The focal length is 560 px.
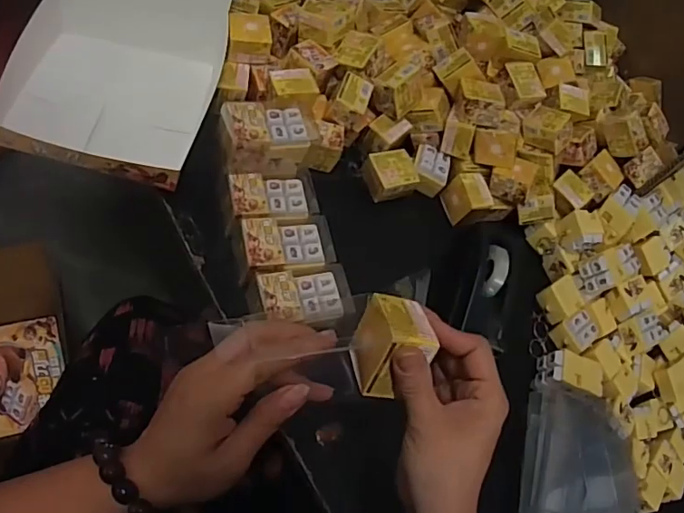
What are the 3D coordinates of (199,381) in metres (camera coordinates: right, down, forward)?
(-0.078, 0.070, 0.297)

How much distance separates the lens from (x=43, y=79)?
533 millimetres

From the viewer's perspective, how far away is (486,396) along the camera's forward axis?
0.337m

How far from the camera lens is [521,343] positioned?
61.3 centimetres

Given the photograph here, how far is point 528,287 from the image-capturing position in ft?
2.107

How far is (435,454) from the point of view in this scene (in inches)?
12.65

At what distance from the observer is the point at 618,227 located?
0.643 metres

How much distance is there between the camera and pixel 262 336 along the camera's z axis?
12.19 inches

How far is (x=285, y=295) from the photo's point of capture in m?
0.488

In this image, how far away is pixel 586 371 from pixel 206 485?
469mm

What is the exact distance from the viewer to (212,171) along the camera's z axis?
542 mm

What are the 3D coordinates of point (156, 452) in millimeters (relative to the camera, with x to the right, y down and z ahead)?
(-104, 112, 291)

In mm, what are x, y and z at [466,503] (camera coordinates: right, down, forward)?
(84, 155, 324)
